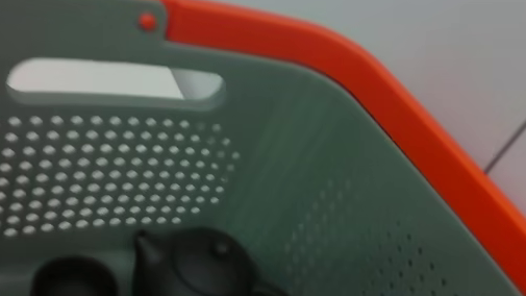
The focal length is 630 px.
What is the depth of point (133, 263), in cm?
41.1
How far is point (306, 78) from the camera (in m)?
0.361
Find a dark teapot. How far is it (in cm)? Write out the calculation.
Position in the image: (199, 291)
Opposite edges: (134, 292), (264, 283)
Size in the image = sqrt((264 - 134)^2 + (292 - 283)^2) = 130 px
Actual size: about 7.9 cm
Distance from the camera = focal length * actual size / size in the image = 630 * 7.9 / 130 = 38.3 cm
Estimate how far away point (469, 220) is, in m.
0.316
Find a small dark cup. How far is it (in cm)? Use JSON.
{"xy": [74, 289], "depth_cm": 36.6}
